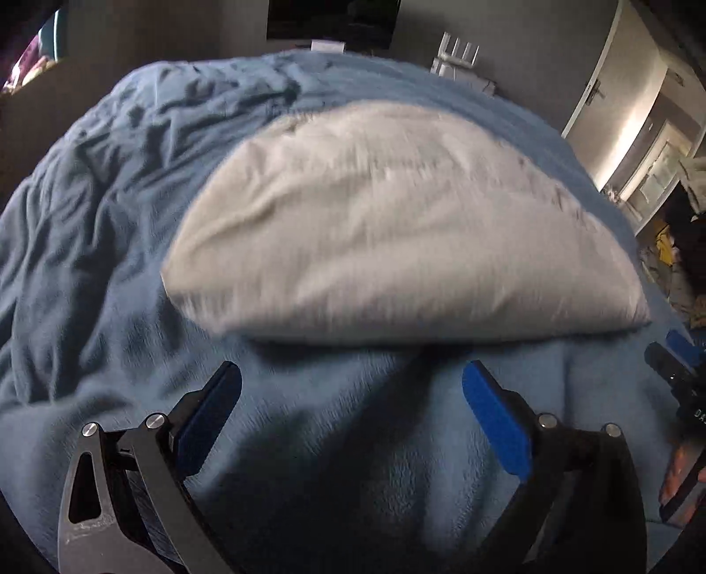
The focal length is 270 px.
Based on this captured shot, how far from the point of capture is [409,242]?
160 mm

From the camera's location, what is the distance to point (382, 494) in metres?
0.132

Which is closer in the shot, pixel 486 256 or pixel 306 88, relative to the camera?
pixel 486 256

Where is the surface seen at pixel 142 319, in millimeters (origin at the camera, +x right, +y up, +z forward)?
(-174, -25, 174)

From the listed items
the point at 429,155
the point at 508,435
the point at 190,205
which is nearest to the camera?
the point at 508,435

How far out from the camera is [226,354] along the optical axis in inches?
6.87

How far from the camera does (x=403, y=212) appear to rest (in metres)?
0.168

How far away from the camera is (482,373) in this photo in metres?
0.101

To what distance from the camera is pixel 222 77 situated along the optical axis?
1.474 feet

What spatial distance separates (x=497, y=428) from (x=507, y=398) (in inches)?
0.44

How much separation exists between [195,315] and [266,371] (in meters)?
0.060

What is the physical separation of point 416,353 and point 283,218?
129 mm

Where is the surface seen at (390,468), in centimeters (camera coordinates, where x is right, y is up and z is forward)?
(2.4, -11.2, 14.3)

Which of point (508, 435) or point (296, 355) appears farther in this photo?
point (296, 355)

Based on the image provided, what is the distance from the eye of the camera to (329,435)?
0.490 ft

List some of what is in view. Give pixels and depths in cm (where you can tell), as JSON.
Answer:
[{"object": "blue fleece blanket", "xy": [110, 264]}, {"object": "white folded garment", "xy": [397, 230], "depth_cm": 16.3}]

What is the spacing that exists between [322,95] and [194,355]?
1.684 feet

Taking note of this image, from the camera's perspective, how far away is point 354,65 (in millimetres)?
525
